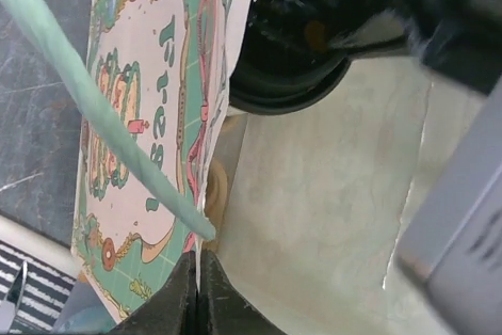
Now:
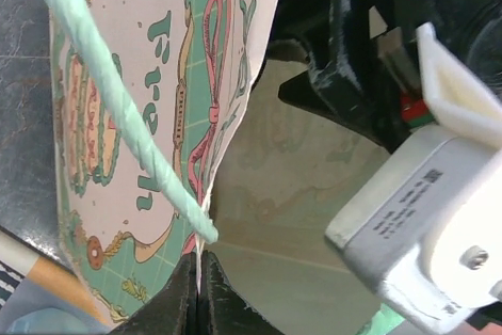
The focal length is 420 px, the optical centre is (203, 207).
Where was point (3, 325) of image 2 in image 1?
[65, 326]
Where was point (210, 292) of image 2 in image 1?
on the gripper
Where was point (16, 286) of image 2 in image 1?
[71, 289]
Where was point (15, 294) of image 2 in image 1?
[71, 297]
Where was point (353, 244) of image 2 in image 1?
moved
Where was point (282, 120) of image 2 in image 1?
hidden
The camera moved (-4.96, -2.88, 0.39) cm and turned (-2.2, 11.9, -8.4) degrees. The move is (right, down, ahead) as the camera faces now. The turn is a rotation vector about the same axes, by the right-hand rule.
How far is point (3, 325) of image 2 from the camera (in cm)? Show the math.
In image 1: (65, 326)
Lens distortion: small
Without the rotation = (65, 326) rotated by (2.2, -11.9, 8.4) degrees = (-55, 290)
Parallax in x = -55 - 3 = -58 px
Pixels from centre = -55 - 203 = -258 px
Depth = (focal length × move right - pixels from centre × move ahead) / parallax = (420 × (-4.96) - (-258) × 0.39) / (-58) = (-2083.2 - (-100.62)) / (-58) = -1982.58 / (-58) = 34.2 cm
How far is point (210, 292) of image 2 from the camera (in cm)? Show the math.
In image 1: it moves with the camera, so can't triangulate
Depth ≈ 10.3 cm
